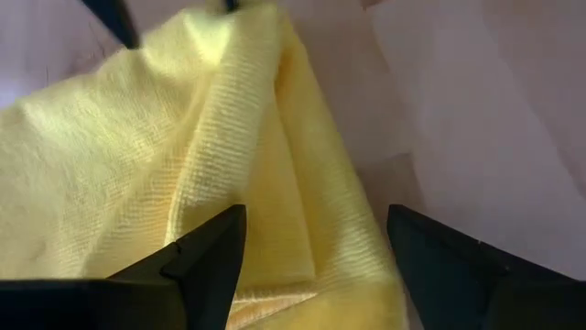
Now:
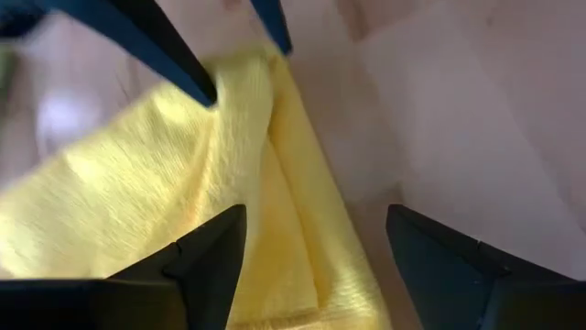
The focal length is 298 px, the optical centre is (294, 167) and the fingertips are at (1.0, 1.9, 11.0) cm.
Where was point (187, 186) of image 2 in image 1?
[175, 145]
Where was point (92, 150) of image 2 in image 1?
[59, 101]
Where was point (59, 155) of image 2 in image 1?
[16, 104]
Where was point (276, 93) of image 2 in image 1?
[283, 51]
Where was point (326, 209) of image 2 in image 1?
[334, 172]
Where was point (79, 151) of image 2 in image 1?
[41, 101]
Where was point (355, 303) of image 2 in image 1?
[364, 269]
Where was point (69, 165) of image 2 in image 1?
[26, 117]
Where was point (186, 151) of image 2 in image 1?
[176, 107]
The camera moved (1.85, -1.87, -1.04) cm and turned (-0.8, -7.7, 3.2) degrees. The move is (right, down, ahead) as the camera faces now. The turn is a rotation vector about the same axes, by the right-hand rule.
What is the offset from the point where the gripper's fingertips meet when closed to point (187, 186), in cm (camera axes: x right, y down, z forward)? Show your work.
In image 1: (175, 145)
Lens distortion: small
Without the rotation = (175, 145) rotated by (0.8, 7.7, -3.2) degrees = (218, 147)
Parallax in y = 147 − 186 = -39 px
Pixels from centre = 147 − 167 = -20 px
Depth = (focal length × move down − pixels from centre × move ahead) / parallax = (298 × (-1.87) − (-20) × (-1.04)) / (-39) = (-557.26 − 20.8) / (-39) = -578.06 / (-39) = 14.8 cm
Right of the camera = (x − centre x) × depth / focal length = (187 − 294) × 14.8 / 298 = -5.3 cm
Down from the camera = (y − centre y) × depth / focal length = (186 − 167) × 14.8 / 298 = 0.9 cm
From the fingertips = (right, down, depth) − fingertips = (-5.3, 0.9, 14.8) − (1.0, 1.9, 11.0) = (-6.3, -1.0, 3.8) cm
Between the fingers? no
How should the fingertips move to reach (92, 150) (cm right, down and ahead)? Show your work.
In image 1: (59, 101)
Lens distortion: small
Without the rotation = (59, 101) rotated by (0.8, 7.7, -3.2) degrees = (115, 114)
Parallax in y = 114 − 150 = -36 px
Pixels from centre = 114 − 167 = -53 px
Depth = (focal length × move down − pixels from centre × move ahead) / parallax = (298 × (-1.87) − (-53) × (-1.04)) / (-36) = (-557.26 − 55.12) / (-36) = -612.38 / (-36) = 17.0 cm
Right of the camera ≈ -11.7 cm
Down from the camera ≈ -1.0 cm
From the fingertips = (right, down, depth) − fingertips = (-11.7, -1.0, 17.0) − (1.0, 1.9, 11.0) = (-12.7, -2.9, 6.0) cm
Between the fingers? no
